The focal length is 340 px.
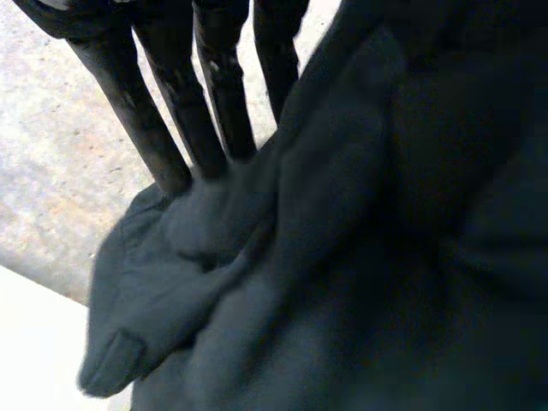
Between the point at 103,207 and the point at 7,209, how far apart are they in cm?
10.4

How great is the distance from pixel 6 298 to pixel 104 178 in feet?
0.534

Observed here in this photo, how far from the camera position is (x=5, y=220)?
393mm

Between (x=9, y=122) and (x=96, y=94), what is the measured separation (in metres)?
0.100

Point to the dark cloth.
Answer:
[342, 256]

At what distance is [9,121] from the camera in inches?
15.25

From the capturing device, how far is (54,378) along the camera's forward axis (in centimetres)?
29.2

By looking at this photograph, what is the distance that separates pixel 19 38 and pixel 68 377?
374mm

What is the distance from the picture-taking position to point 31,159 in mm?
395

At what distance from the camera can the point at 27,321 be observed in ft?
1.089

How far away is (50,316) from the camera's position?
35.7 centimetres

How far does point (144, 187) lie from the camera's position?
42.6 centimetres

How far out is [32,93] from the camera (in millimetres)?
391

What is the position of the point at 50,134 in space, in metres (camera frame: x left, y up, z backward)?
(0.269, 0.089, -0.398)

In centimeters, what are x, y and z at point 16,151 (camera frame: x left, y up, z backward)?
(30.3, 6.6, -39.1)
